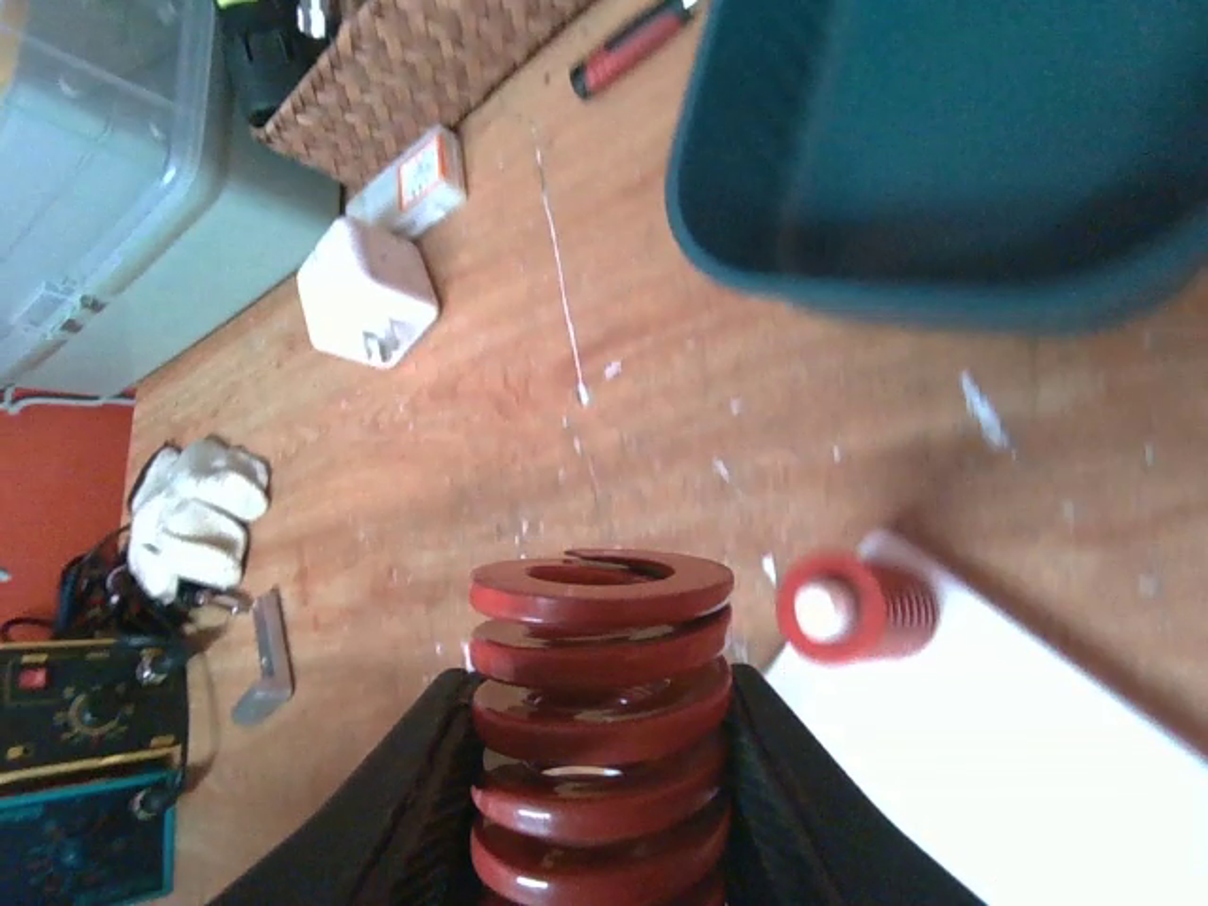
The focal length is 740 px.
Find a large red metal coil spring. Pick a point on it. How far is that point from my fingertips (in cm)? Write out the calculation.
Where the fingertips would meet: at (604, 702), depth ≈ 9.6 cm
Large red metal coil spring: at (601, 652), depth ≈ 7.5 cm
Forward = object depth - fingertip depth = 7.5 - 9.6 = -2.1 cm
Right of the fingertips ≈ -0.1 cm
Down from the fingertips ≈ -1.2 cm
Distance = √(forward² + right² + down²) = √((-2.1)² + (-0.1)² + (-1.2)²) = 2.4 cm
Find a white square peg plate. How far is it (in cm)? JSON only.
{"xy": [1029, 757], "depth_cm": 19.9}
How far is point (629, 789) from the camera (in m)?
0.074
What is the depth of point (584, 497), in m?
0.336
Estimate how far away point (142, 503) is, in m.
0.555
